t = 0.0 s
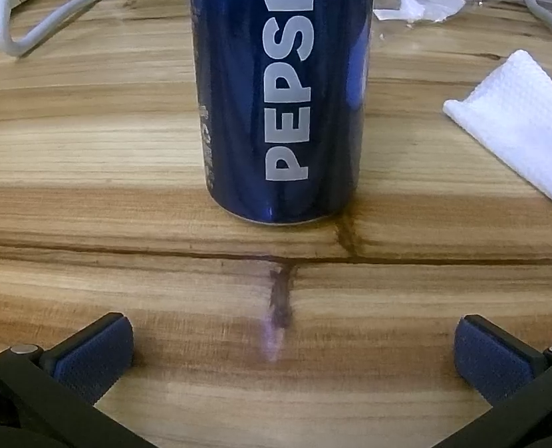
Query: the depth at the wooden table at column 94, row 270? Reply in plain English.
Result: Around 18.1 cm.
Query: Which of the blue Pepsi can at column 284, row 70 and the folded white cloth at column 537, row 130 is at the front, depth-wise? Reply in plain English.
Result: The closer one is the blue Pepsi can.
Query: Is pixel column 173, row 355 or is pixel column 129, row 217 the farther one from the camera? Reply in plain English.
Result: Pixel column 129, row 217 is the more distant one.
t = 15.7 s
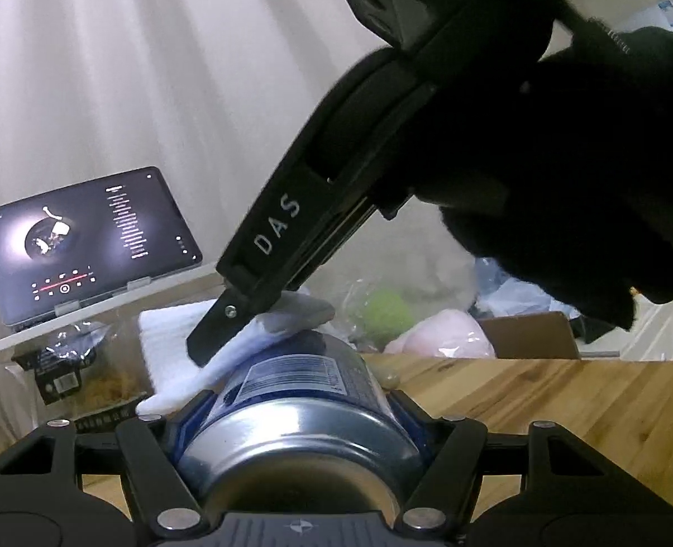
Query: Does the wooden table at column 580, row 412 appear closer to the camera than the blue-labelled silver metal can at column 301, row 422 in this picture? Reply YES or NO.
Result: NO.
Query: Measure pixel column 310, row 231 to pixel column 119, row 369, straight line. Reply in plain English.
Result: Around 70.8 cm.
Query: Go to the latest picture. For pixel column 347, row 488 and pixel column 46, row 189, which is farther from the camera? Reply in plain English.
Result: Pixel column 46, row 189 is more distant.
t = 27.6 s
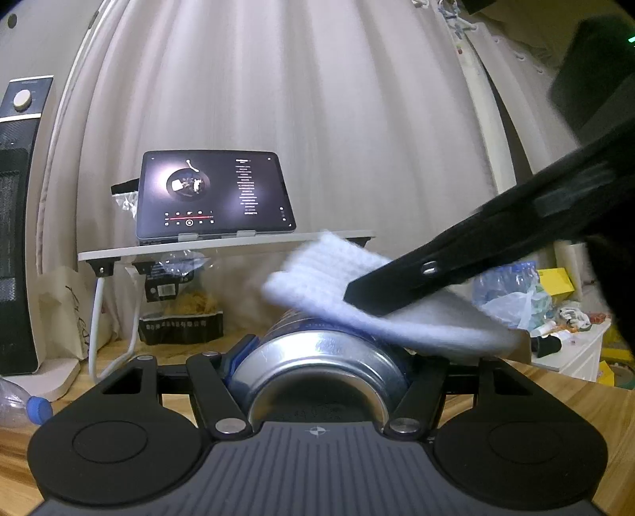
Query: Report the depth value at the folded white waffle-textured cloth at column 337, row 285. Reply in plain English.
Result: About 13.6 cm.
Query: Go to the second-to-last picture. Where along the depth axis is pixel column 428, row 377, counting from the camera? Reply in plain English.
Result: It's 48.2 cm away.
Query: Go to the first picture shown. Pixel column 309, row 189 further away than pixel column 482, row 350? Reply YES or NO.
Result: YES.
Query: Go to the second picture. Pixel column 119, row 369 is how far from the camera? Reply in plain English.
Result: Approximately 67.7 cm.
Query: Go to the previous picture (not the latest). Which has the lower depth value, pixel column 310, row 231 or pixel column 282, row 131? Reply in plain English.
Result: Pixel column 310, row 231, by the look of it.
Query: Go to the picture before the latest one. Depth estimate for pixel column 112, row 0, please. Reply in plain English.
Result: 73.0 cm from the camera.
